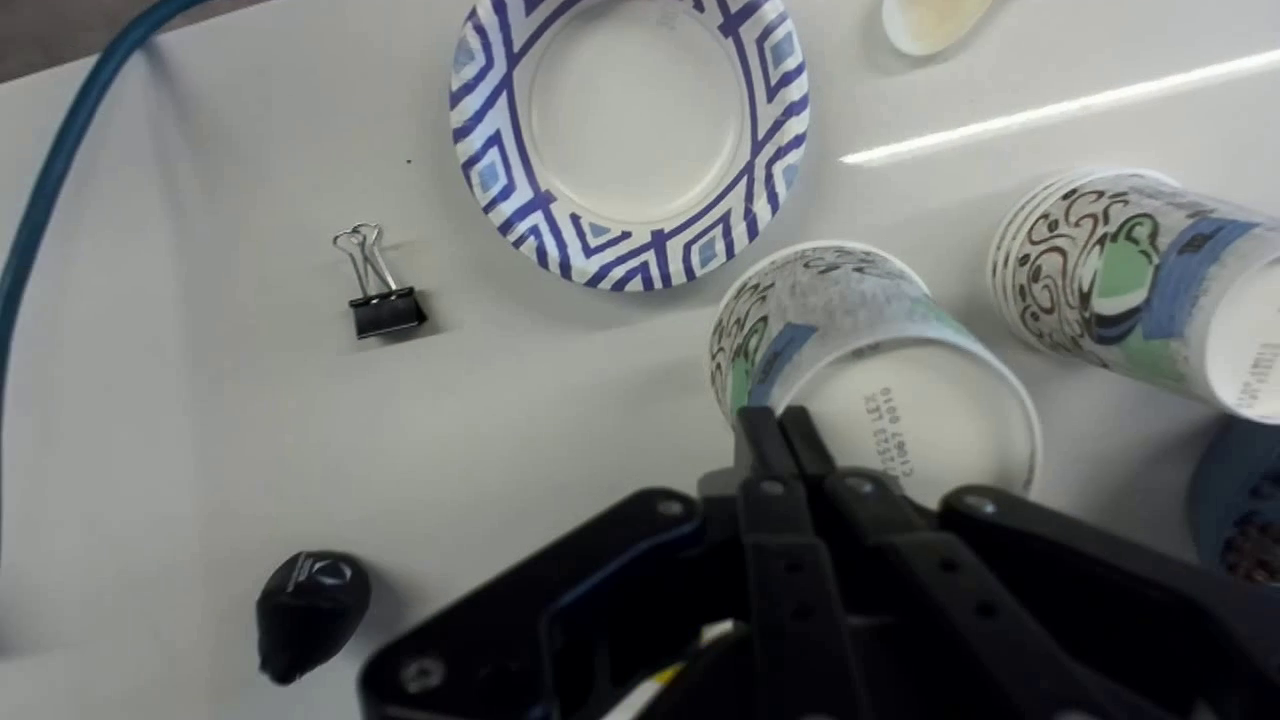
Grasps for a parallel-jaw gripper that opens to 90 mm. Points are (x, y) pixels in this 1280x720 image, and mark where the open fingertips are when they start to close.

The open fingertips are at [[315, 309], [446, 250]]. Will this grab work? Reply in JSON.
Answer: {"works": false, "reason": "slips"}

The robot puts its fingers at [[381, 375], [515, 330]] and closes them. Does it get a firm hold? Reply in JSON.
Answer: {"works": false, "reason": "misses"}

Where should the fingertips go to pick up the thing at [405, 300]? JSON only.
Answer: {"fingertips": [[376, 258], [405, 345]]}

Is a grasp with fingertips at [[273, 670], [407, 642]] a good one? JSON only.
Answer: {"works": false, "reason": "slips"}

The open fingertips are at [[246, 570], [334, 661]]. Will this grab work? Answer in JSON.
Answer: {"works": true}

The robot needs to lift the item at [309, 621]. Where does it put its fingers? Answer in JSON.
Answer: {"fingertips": [[255, 567], [372, 639]]}

